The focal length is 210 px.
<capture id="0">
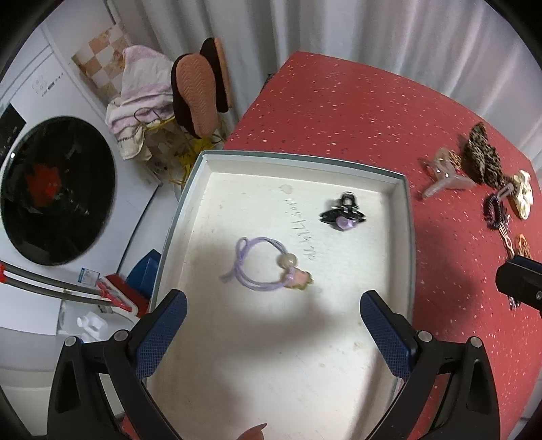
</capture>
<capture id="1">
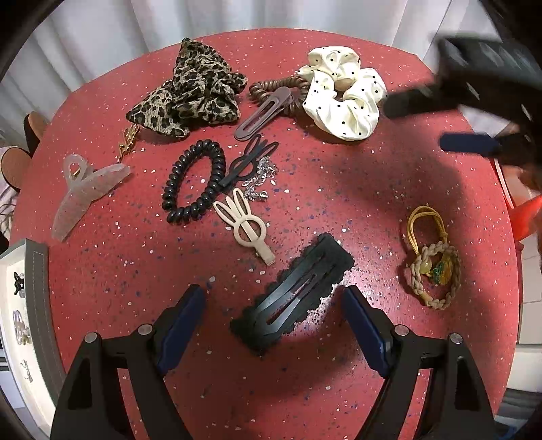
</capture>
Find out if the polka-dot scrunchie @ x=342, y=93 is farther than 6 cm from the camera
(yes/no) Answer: yes
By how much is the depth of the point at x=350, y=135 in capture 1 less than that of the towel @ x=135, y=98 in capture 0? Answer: 23.0 cm
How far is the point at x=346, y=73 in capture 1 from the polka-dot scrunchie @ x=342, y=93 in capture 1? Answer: 2.0 cm
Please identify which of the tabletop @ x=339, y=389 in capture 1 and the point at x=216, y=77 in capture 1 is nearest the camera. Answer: the tabletop @ x=339, y=389 in capture 1
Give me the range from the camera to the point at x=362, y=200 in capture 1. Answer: 13.7 cm
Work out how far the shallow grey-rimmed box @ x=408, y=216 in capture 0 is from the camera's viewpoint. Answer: 15.9 cm
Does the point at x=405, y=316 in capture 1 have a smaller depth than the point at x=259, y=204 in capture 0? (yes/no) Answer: yes
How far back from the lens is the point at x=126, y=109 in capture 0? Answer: 35.9 cm
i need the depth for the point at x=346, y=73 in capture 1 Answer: 13.5 cm
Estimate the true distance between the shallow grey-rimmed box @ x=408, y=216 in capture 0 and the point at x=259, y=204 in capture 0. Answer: 14.2 cm
